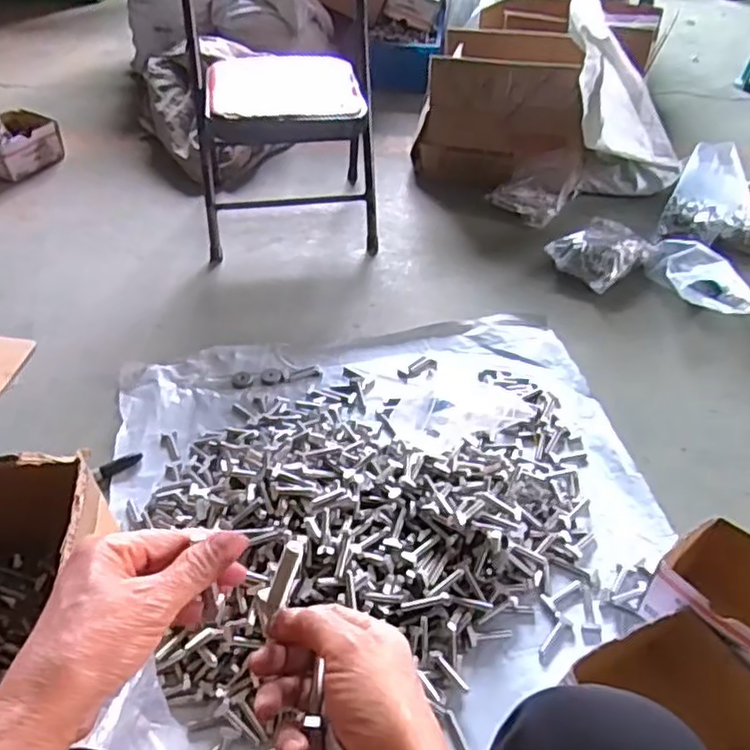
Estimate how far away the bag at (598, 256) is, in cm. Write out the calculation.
Endpoints: (566, 274), (628, 227)
Physical size ~ 14.5 cm
Size in pixels = sqrt((628 - 566)**2 + (274 - 227)**2) = 78 px
Focal length ~ 670 px
Depth = focal length * physical size / size in pixels = 670 * 14.5 / 78 = 124.6 cm
